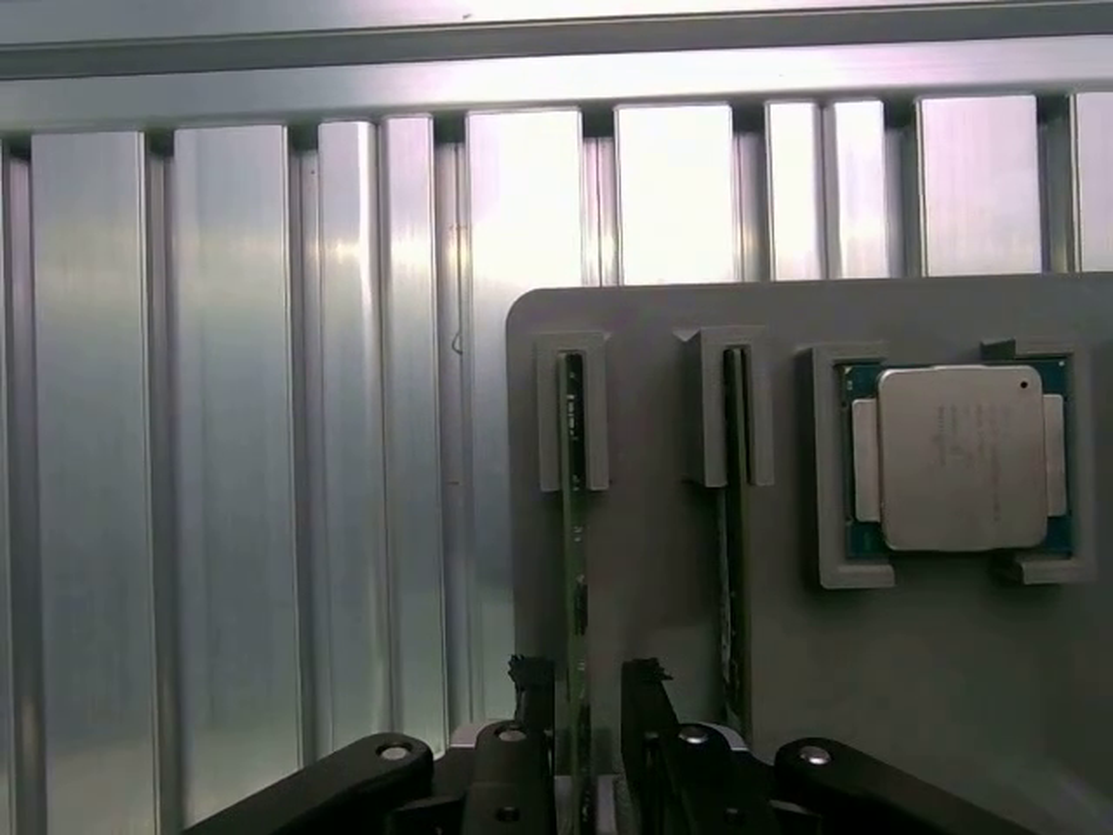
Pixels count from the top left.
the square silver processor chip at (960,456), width 3.8 centimeters
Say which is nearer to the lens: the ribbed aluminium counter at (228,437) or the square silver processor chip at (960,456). The square silver processor chip
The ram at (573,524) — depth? 15.5 centimeters
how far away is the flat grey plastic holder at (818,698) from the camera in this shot 17.0 centimeters
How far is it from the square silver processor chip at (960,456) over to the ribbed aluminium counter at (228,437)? 18.4 centimeters
